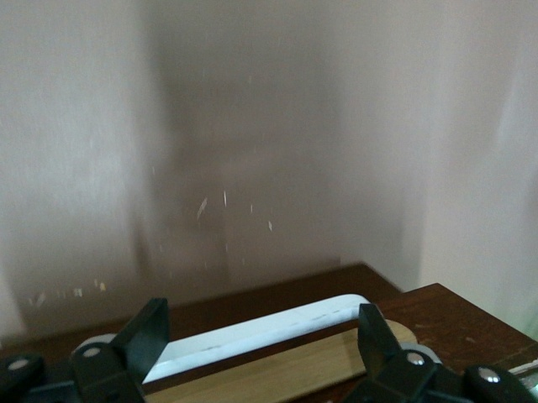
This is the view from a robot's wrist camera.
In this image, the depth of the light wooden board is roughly 17.8 cm.
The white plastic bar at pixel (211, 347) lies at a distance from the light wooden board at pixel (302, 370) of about 5.3 cm.
